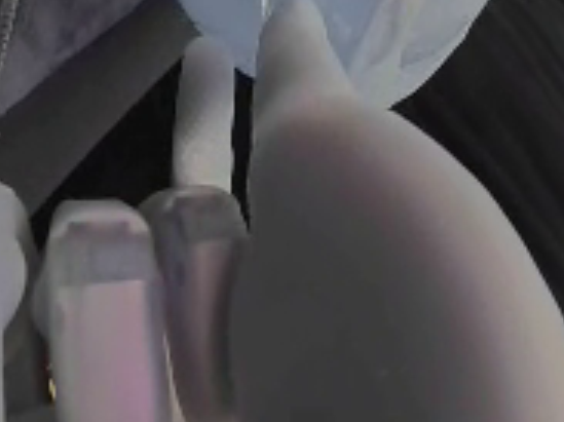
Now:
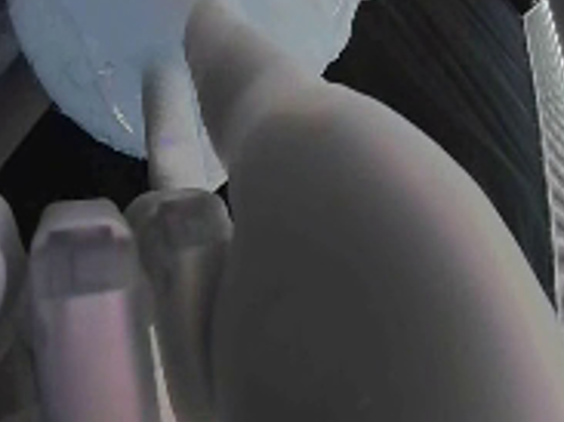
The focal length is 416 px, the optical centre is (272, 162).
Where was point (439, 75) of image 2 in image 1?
[553, 93]
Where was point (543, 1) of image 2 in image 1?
out of view
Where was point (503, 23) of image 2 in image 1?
out of view
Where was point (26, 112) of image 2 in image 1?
[145, 69]
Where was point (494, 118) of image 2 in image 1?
out of view
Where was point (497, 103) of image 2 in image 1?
out of view
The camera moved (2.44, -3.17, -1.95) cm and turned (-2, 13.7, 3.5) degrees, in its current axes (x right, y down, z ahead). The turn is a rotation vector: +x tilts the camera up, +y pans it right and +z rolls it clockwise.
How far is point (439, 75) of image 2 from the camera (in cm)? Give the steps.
Same point in image 1: (553, 93)
Lens distortion: too large to triangulate
Depth ≈ 153.9 cm
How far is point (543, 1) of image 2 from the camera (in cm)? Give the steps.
Same point in image 1: out of view, so can't triangulate
Depth ≈ 234.2 cm
